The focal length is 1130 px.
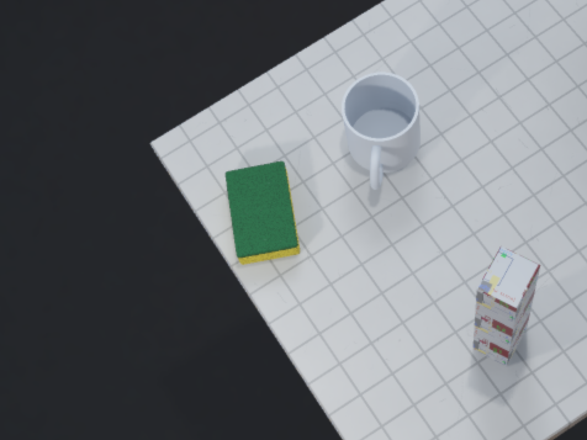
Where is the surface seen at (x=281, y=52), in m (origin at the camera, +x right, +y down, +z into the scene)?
(-0.024, -0.347, 2.355)

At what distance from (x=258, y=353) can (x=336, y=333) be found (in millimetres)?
952

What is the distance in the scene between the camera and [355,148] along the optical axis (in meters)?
1.213

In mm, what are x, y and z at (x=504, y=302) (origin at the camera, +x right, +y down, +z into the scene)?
(182, 71, 970)

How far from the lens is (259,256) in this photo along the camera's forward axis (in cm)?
120.5

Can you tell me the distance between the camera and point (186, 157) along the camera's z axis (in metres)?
1.279

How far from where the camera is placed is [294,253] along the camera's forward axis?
1.210m

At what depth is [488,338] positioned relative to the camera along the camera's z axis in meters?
1.087

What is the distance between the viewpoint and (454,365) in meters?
1.149

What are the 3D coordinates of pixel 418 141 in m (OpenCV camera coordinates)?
(0.136, -0.086, 1.229)

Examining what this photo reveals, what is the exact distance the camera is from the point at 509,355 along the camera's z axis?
1117 mm

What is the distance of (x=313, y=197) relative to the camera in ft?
4.069

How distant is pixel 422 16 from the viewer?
51.57 inches
